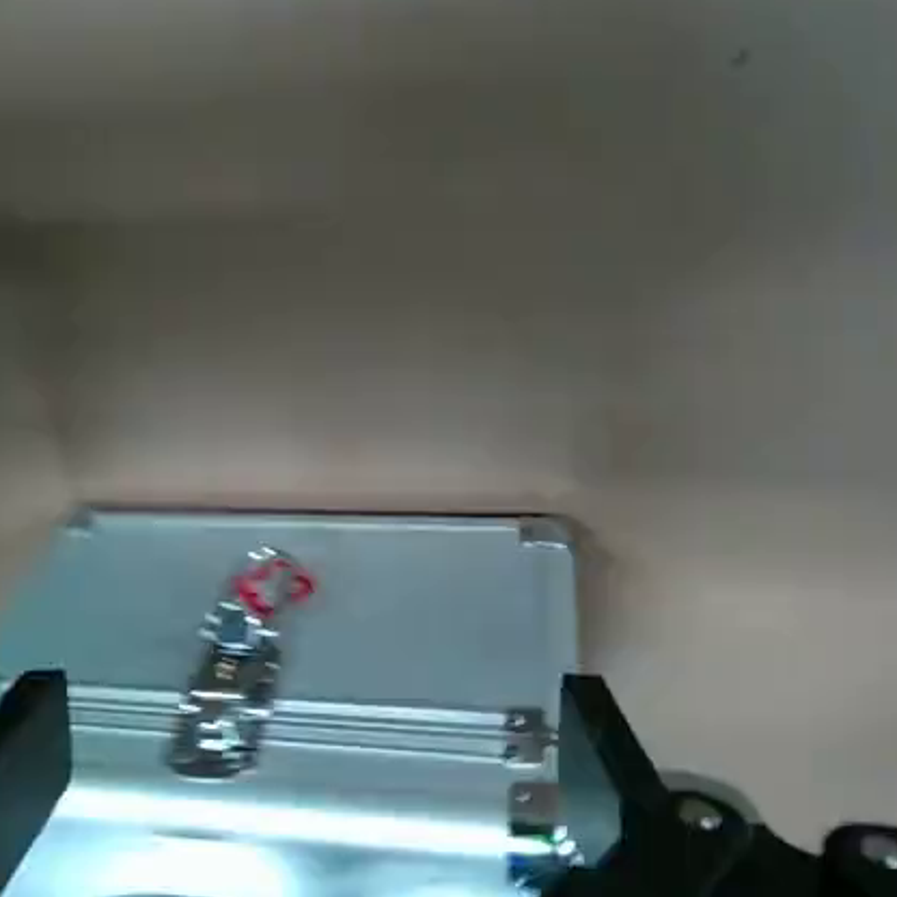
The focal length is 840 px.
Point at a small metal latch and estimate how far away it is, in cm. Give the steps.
Position in the image: (525, 725)
Edges: (528, 708), (528, 766)
Span in the image = 766 - 708 = 58 px
Real span ≈ 1.9 cm
Distance from the camera = focal length * real span / span in the image = 840 * 1.9 / 58 = 27.5 cm
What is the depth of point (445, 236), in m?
0.310
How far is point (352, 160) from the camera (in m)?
0.300
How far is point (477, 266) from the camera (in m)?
0.314
